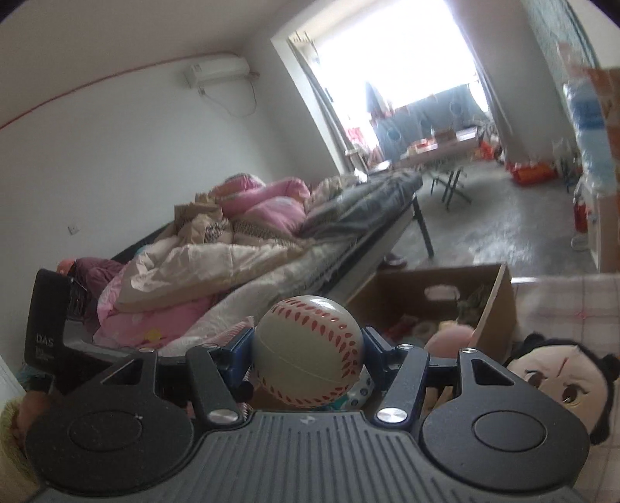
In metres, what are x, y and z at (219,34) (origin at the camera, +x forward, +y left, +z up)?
(2.323, 0.994, 2.519)

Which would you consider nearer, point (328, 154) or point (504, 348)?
point (504, 348)

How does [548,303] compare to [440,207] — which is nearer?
[548,303]

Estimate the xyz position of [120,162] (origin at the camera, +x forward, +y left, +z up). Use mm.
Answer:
(2039, 1668, 889)

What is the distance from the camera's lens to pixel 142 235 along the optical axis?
7.123ft

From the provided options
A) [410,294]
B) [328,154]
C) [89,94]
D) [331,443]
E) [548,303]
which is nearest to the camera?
[331,443]

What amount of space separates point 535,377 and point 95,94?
10.754 feet

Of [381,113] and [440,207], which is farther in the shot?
[381,113]

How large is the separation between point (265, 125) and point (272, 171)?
1.938 ft

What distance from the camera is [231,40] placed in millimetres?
2552

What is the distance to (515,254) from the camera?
1135mm

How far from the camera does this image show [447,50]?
7.994ft

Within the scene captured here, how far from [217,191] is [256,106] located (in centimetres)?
233.8

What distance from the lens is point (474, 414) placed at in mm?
55

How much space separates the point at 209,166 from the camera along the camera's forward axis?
261.6 cm

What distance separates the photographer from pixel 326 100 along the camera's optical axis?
295.1cm

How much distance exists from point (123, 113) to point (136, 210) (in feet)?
3.26

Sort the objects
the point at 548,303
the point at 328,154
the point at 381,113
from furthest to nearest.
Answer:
the point at 381,113
the point at 328,154
the point at 548,303

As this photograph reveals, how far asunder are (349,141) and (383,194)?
90.31 inches

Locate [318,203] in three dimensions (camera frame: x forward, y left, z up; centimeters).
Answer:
(125.2, -3.9, 26.2)

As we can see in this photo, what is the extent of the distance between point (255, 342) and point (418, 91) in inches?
152.07

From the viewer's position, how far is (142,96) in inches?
84.31

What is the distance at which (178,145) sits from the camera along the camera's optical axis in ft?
7.88
